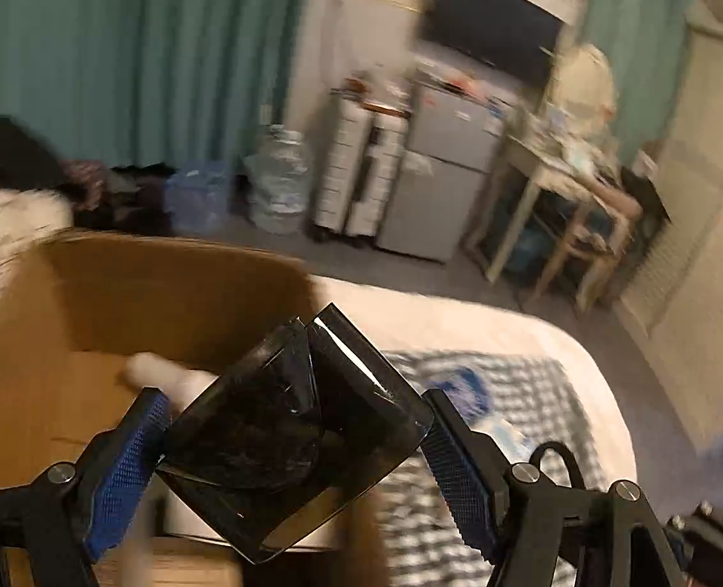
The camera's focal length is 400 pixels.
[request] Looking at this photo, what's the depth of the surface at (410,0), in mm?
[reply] ~1471 mm
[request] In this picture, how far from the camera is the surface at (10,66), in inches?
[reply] ~28.7 in
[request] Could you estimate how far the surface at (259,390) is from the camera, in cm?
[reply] ~9.6 cm
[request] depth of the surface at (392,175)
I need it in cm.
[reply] ~161.4 cm
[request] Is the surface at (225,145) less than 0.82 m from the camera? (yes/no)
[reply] no
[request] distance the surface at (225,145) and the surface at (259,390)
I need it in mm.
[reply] ~2013 mm
